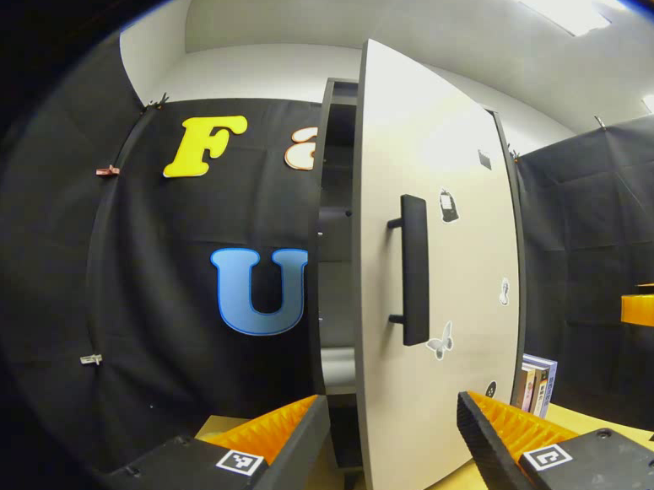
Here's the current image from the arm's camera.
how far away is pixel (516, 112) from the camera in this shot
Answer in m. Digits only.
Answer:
1.590
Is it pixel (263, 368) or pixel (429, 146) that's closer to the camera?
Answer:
pixel (429, 146)
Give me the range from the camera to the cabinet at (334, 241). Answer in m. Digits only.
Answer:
0.718
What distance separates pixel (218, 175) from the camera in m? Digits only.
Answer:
0.912
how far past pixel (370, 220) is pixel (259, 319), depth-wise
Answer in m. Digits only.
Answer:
0.606
